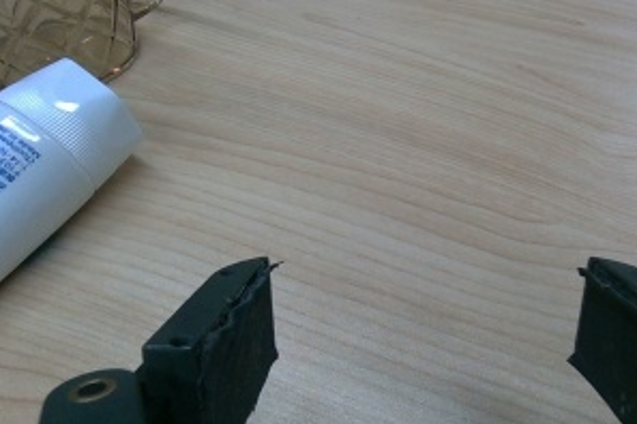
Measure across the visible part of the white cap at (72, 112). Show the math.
Physical size ≈ 2.3 cm
Endpoints: (52, 135), (99, 82)
Size in pixels = √((99 − 52)² + (135 − 82)²) = 71 px
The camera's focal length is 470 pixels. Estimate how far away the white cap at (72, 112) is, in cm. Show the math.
Distance from the camera = focal length × physical size / size in pixels = 470 × 2.3 / 71 = 15.2 cm
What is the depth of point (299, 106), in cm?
20.3
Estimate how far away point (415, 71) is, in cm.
22.1
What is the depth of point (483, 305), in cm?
14.8
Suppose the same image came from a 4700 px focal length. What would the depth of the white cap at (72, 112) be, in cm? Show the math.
Distance from the camera = focal length × physical size / size in pixels = 4700 × 2.3 / 71 = 152.3 cm
